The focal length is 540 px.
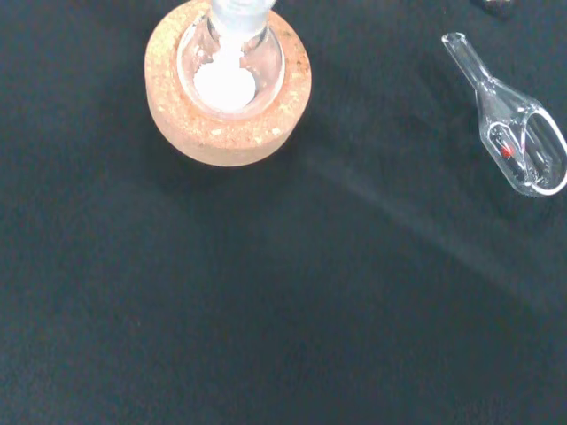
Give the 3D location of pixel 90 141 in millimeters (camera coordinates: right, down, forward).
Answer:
(-95, -35, 266)

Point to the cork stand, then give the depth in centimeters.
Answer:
(224, 144), 25.0 centimeters

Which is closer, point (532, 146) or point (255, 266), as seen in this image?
point (255, 266)

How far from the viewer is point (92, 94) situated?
272 millimetres

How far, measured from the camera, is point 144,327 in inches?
9.93

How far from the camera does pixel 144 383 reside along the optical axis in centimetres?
24.7

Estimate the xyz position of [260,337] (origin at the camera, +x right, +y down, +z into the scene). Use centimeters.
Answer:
(-1.3, 6.0, 26.2)

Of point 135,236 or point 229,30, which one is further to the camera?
point 135,236

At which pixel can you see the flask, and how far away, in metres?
(231, 65), 0.247 metres

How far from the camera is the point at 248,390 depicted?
0.838 ft

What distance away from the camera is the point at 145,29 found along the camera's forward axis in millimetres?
286

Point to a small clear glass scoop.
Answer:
[518,134]

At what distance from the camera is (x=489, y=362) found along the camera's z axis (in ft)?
0.934

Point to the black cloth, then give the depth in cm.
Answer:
[266, 311], 26.6 cm

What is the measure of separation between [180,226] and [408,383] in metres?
0.139

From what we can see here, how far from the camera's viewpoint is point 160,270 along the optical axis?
26.0cm

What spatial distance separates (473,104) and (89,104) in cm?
21.3

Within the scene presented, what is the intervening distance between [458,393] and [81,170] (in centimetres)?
21.8

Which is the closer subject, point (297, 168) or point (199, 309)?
point (199, 309)

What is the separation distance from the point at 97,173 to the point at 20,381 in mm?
99

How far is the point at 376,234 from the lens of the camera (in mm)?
288
